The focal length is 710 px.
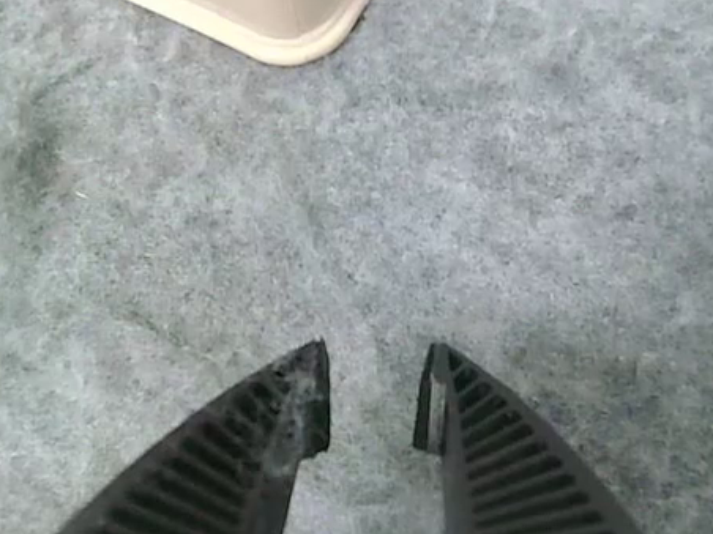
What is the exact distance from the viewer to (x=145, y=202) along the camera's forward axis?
184 mm

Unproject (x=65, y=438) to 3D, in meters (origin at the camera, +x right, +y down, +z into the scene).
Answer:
(-0.065, 0.039, 0.165)

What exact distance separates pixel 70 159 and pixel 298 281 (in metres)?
0.070

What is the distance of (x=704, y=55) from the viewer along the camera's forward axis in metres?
0.186

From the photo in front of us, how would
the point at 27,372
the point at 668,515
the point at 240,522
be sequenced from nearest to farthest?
the point at 240,522, the point at 668,515, the point at 27,372

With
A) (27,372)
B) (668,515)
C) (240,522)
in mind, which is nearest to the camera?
(240,522)

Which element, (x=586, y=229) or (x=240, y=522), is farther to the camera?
(x=586, y=229)

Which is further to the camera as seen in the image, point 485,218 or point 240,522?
point 485,218

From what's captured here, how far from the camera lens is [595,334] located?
164 millimetres

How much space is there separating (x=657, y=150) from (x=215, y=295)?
4.59 inches

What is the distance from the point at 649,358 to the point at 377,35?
11.1cm

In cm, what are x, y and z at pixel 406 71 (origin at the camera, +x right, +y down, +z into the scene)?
(1.3, -5.3, 19.2)

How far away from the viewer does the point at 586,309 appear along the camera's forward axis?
0.544 feet

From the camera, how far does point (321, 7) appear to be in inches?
7.30

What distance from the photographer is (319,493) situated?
0.512 feet

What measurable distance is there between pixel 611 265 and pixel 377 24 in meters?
0.092

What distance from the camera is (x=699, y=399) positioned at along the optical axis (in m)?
0.156

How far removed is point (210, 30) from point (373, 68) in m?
0.045

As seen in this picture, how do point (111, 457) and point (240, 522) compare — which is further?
point (111, 457)

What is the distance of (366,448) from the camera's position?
15.9 centimetres

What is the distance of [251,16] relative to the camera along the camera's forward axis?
18.5 cm

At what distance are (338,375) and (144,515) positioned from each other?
8.2 centimetres

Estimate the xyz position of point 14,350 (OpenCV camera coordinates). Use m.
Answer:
(-0.080, 0.020, 0.172)
